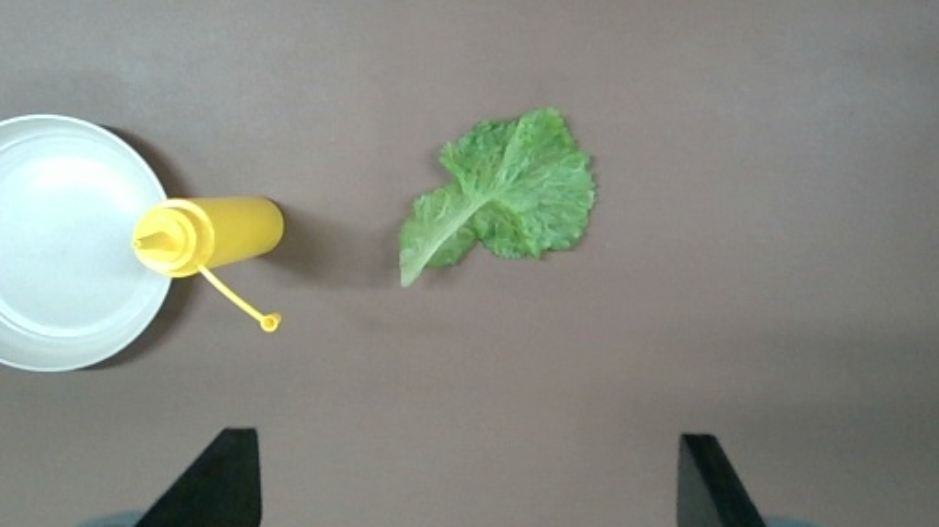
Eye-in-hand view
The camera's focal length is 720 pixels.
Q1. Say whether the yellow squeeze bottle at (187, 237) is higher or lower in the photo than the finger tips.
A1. higher

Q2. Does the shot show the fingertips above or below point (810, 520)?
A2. above

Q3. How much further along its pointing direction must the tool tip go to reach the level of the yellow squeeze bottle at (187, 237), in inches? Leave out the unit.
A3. 10.3

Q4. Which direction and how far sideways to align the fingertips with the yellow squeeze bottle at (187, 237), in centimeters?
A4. left: 18.4

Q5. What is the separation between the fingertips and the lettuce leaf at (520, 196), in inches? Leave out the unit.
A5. 15.5

